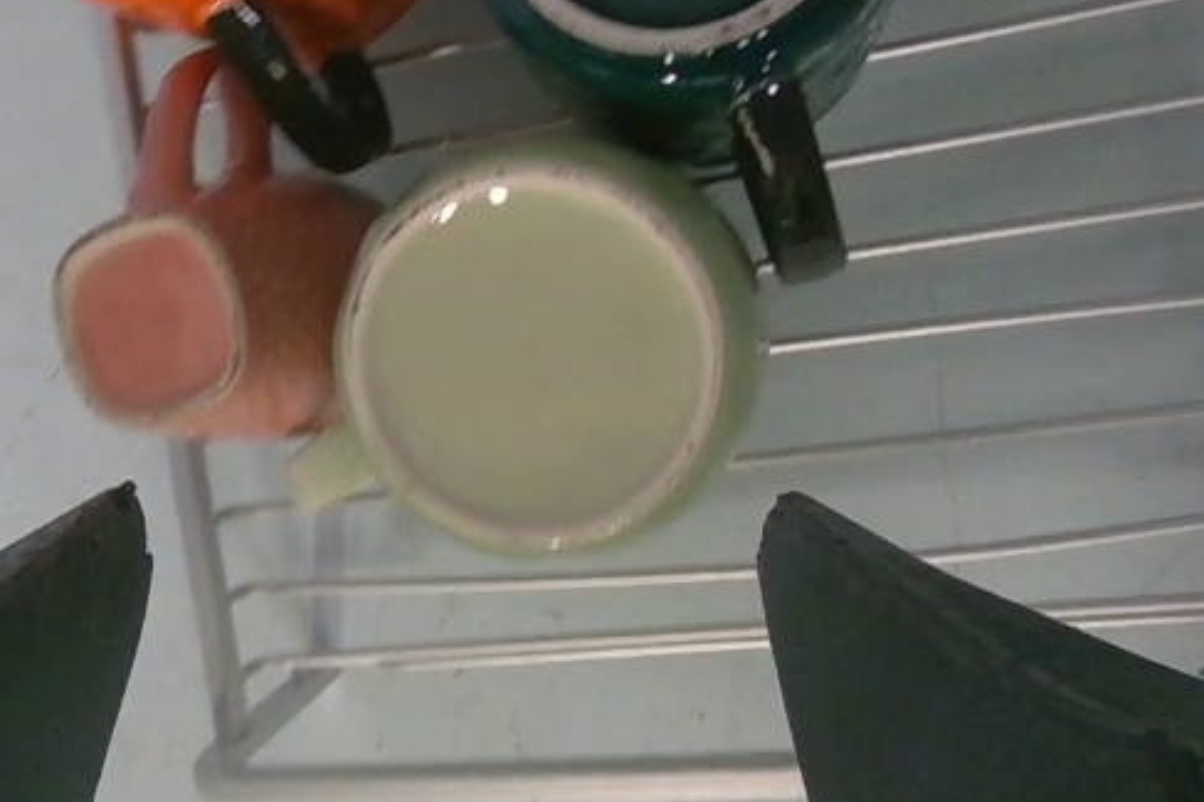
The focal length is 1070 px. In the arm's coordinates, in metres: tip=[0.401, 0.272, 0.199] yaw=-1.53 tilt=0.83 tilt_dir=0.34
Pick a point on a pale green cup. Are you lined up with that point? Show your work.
Pale green cup: at (551, 312)
Spot straight below the gripper: (538, 459)
Offset right in the picture: about 0.002 m
Offset up in the picture: about 0.028 m
Picture right, in the arm's axes = (cos(yaw), sin(yaw)) = (cos(-1.53), sin(-1.53)) = (0.041, -0.999)
Picture up, in the arm's axes = (-sin(yaw), cos(yaw)) = (0.999, 0.041)
Move = offset right * picture right + offset up * picture up = 0.002 * (0.041, -0.999) + 0.028 * (0.999, 0.041) = (0.028, -0.001) m
New position = tip + move = (0.401, 0.272) + (0.028, -0.001) = (0.429, 0.271) m
Length of the move = sqrt(0.028^2 + (-0.001)^2) = 0.028 m
Lined up (within 0.02 m)? 0.028 >= 0.02, so no
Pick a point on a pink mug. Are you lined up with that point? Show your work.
Pink mug: at (203, 280)
Spot straight below the gripper: (538, 459)
Offset right in the picture: about -0.068 m
Offset up in the picture: about 0.034 m
Picture right, in the arm's axes = (cos(yaw), sin(yaw)) = (cos(-1.53), sin(-1.53)) = (0.041, -0.999)
Picture up, in the arm's axes = (-sin(yaw), cos(yaw)) = (0.999, 0.041)
Move = offset right * picture right + offset up * picture up = -0.068 * (0.041, -0.999) + 0.034 * (0.999, 0.041) = (0.031, 0.069) m
New position = tip + move = (0.401, 0.272) + (0.031, 0.069) = (0.432, 0.341) m
Length of the move = sqrt(0.031^2 + 0.069^2) = 0.076 m
Lined up (within 0.02 m)? 0.076 >= 0.02, so no
